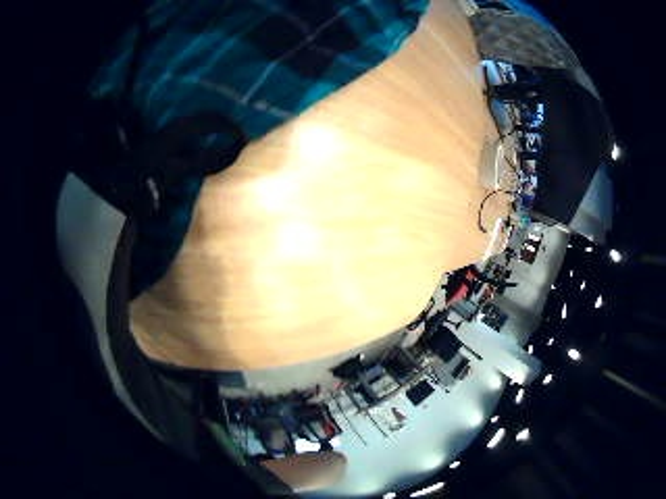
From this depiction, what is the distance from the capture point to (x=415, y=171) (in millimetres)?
103

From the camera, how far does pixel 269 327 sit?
91 millimetres

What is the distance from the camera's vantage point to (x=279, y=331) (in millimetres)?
97
